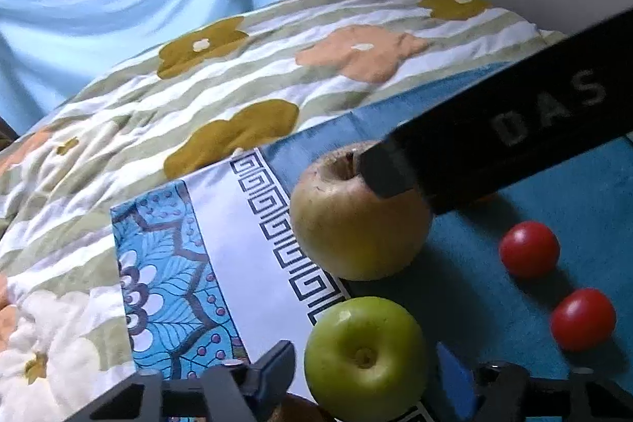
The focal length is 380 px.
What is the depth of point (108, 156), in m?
0.629
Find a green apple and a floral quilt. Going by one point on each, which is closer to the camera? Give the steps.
Green apple: at (365, 355), depth ~ 13.3 cm
Floral quilt: at (48, 326), depth ~ 42.1 cm
Comparison: 13.3 < 42.1
Answer: green apple
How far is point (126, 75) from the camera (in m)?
0.817
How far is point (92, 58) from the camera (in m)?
0.966
